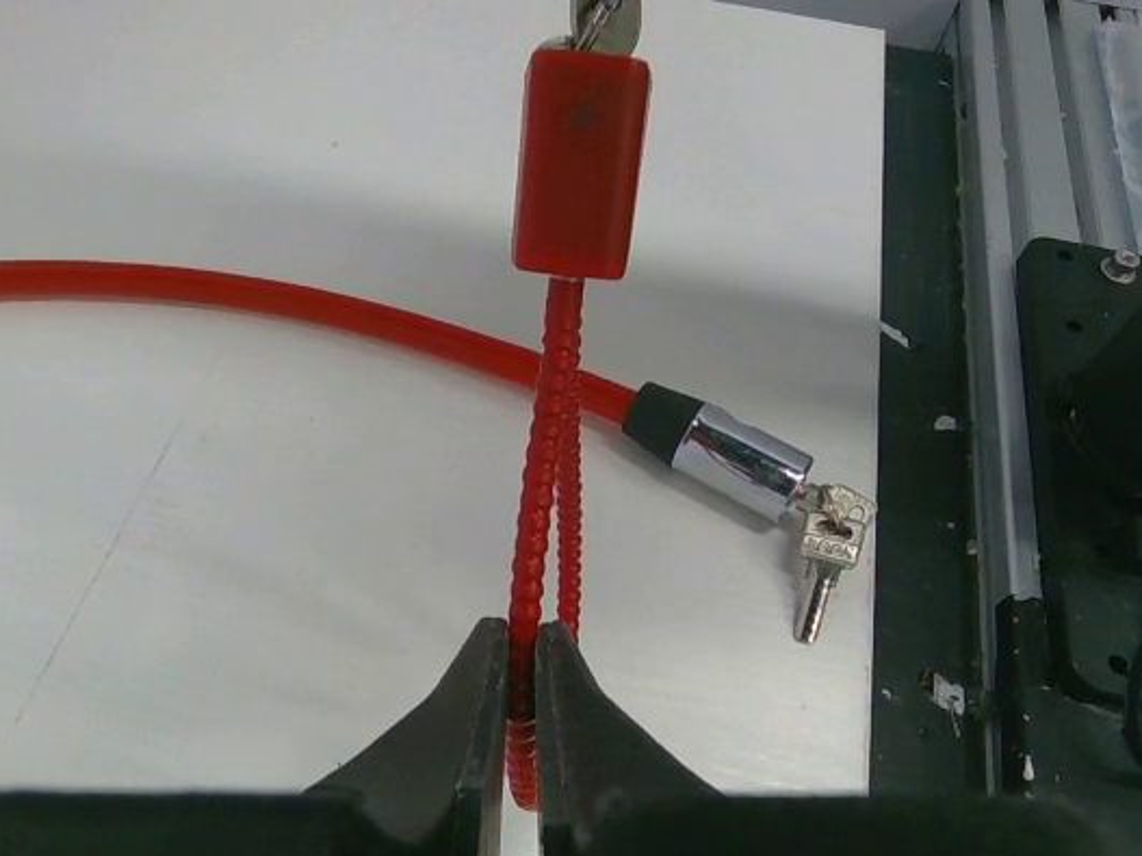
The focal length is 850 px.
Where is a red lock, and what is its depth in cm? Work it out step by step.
Pixel: (586, 98)
Edge pixels: (571, 275), (591, 53)
Span in the image = sqrt((591 - 571)**2 + (275 - 53)**2) = 223 px
Actual span ~ 3.0 cm
Distance from the camera = focal length * actual span / span in the image = 850 * 3.0 / 223 = 11.4 cm
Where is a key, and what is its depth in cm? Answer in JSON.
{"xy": [841, 514], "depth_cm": 26.0}
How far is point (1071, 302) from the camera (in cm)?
32.3
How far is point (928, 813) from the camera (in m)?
0.03
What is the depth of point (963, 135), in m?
0.41
